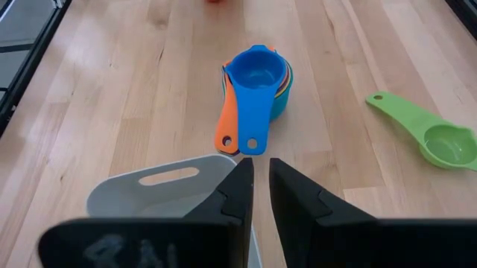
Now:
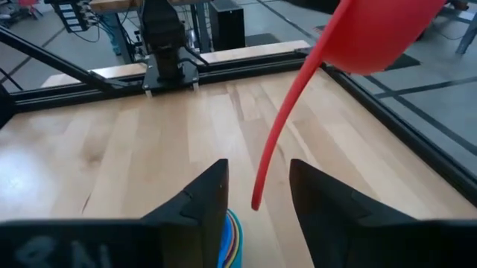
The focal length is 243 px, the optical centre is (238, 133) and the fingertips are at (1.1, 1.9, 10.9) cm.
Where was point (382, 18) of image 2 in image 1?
out of view
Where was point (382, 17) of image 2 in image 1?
out of view
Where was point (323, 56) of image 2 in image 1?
out of view
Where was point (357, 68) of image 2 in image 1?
out of view
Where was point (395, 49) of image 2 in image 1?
out of view
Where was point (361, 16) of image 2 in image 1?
out of view
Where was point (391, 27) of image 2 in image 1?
out of view
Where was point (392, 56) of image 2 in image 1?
out of view
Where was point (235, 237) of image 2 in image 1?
[288, 74]
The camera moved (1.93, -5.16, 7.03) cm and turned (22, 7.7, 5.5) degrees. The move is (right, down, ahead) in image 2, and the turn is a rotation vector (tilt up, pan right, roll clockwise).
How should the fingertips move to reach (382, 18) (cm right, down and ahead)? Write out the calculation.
Match in image 1: out of view, so can't triangulate
Depth ≈ 8.9 cm
Right of the camera = (x - centre x) × depth / focal length = (382 - 238) × 8.9 / 243 = 5.3 cm
Down from the camera = (y - centre y) × depth / focal length = (18 - 133) × 8.9 / 243 = -4.2 cm
From the fingertips = (right, down, depth) - fingertips = (5.3, -4.2, 8.9) - (1.1, 1.9, 10.9) = (4.2, -6.1, -2.0) cm
Would closing now pinch that exact spot? no
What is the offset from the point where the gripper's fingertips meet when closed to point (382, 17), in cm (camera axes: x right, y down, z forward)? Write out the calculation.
Match in image 1: out of view, so can't triangulate
Depth ≈ 8.9 cm
Right of the camera = (x - centre x) × depth / focal length = (382 - 238) × 8.9 / 243 = 5.3 cm
Down from the camera = (y - centre y) × depth / focal length = (17 - 133) × 8.9 / 243 = -4.2 cm
From the fingertips = (right, down, depth) - fingertips = (5.3, -4.2, 8.9) - (1.1, 1.9, 10.9) = (4.2, -6.1, -2.0) cm
Would closing now pinch that exact spot? no
